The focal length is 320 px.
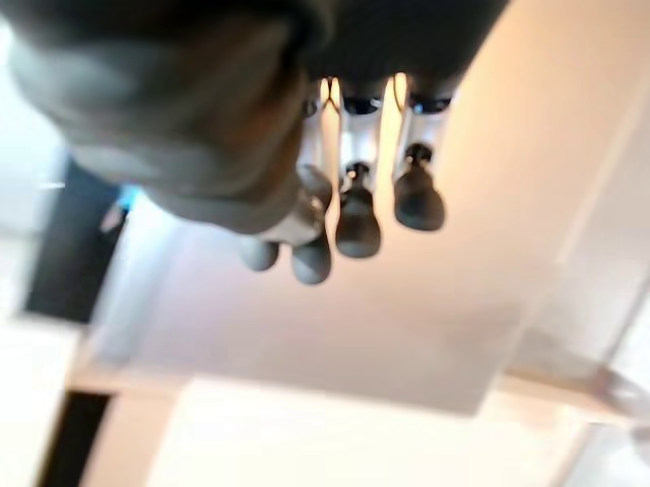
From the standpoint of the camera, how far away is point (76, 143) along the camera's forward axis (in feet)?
0.206

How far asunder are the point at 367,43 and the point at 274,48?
2.2 centimetres

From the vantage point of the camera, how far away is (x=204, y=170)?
0.064 m

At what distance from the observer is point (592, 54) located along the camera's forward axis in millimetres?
221

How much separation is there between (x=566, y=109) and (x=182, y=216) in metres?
0.275

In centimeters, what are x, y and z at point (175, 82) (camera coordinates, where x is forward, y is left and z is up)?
(4.8, 2.0, 2.7)

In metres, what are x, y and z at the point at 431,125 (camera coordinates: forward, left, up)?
(0.123, -0.047, 0.051)

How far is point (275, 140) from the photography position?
0.070 metres

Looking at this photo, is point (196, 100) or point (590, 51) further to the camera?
point (590, 51)

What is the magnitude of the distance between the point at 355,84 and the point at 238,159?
1.53 inches

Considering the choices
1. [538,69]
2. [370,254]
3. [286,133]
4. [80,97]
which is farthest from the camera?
[538,69]

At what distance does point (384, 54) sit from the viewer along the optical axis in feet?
0.231

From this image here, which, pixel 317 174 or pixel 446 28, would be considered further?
pixel 317 174

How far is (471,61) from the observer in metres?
0.076

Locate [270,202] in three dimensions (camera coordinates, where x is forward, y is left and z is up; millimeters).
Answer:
(81, 10, 14)

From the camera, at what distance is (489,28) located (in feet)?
0.224

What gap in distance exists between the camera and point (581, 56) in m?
0.219

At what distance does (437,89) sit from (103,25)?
78mm

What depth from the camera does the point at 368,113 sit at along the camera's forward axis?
0.121 metres

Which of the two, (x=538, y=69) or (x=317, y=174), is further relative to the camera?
(x=538, y=69)

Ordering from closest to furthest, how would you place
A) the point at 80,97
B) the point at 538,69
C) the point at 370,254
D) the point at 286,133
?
the point at 80,97
the point at 286,133
the point at 370,254
the point at 538,69

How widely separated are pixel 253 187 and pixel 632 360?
0.910 meters

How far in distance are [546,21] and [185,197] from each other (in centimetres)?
26.7
